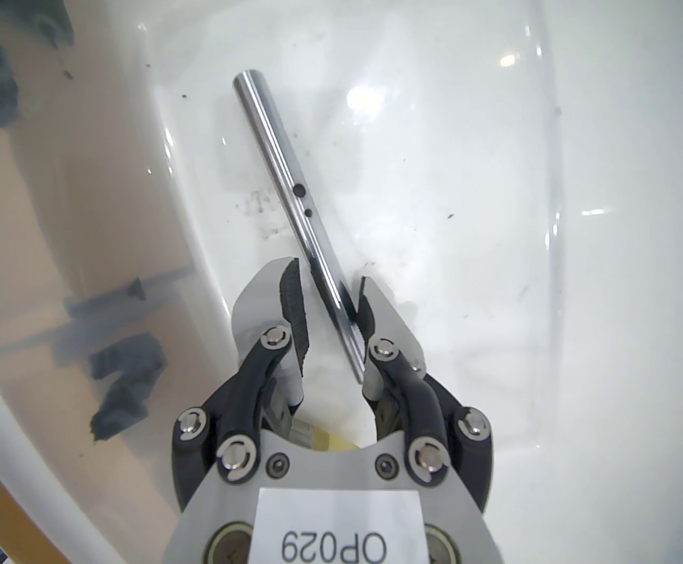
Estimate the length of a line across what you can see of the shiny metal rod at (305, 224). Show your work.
True size ≈ 1.3 cm
Edges: (293, 230), (320, 219)
Size in the image = √((320 − 293)² + (230 − 219)²) = 29 px
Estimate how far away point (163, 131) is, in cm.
11.5
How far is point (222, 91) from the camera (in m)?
0.110
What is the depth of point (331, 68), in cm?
10.5
